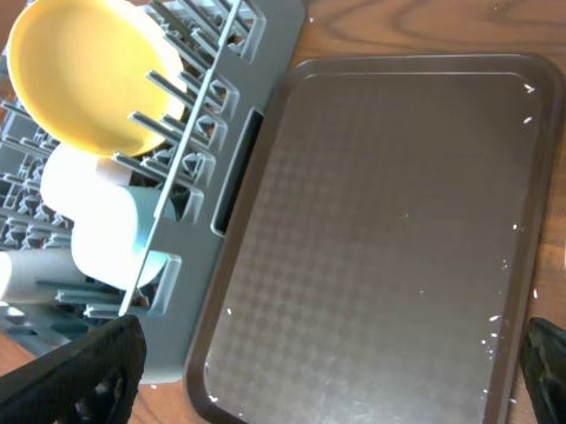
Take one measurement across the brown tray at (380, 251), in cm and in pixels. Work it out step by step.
True span ≈ 30.0 cm
Opposite edges: (233, 212), (531, 268)
Apparent span = sqrt((531 - 233)^2 + (268 - 212)^2) = 303 px
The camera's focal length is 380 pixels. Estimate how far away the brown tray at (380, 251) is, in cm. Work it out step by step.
Depth = focal length * true span / apparent span = 380 * 30.0 / 303 = 37.6 cm
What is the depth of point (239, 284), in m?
0.41
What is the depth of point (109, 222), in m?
0.39
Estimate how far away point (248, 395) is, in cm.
37.5
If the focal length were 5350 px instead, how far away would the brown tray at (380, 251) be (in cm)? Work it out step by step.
Depth = focal length * true span / apparent span = 5350 * 30.0 / 303 = 529.7 cm
